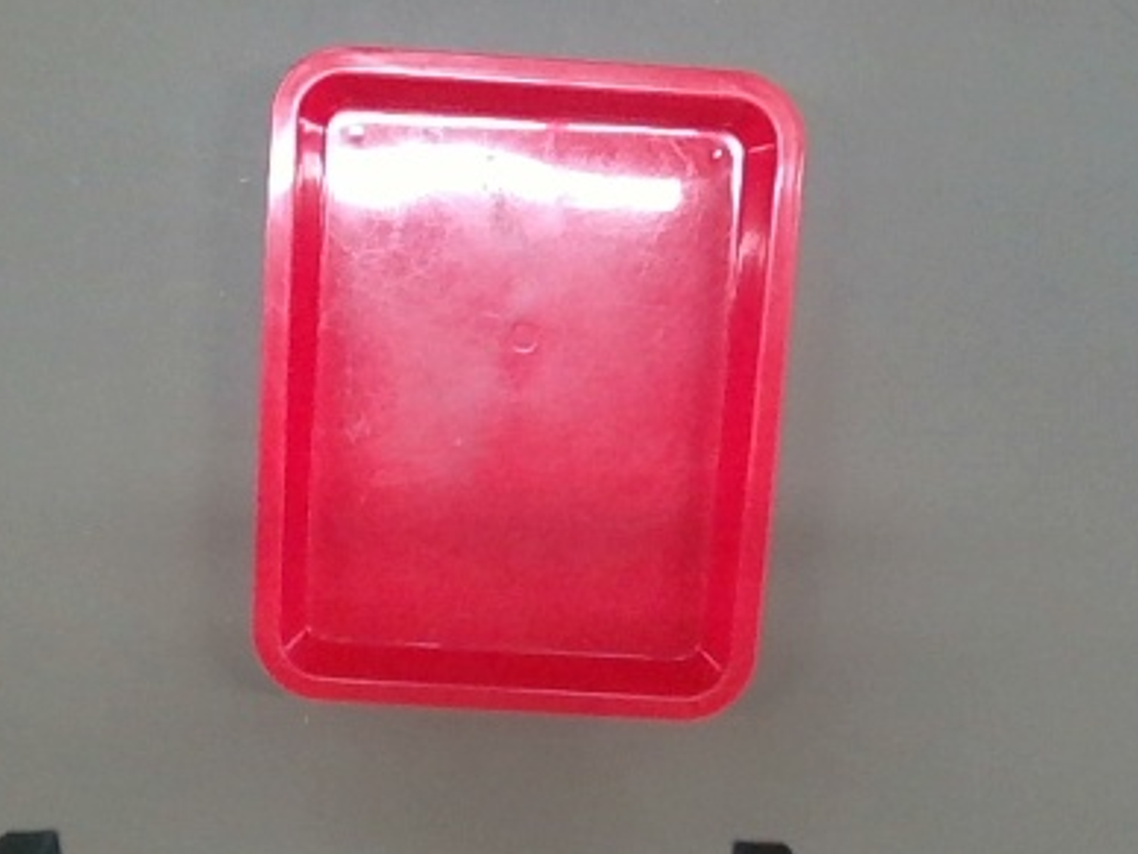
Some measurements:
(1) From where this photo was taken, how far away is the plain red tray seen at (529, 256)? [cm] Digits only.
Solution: 59.7
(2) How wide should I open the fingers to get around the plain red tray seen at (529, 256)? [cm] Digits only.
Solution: 26.1
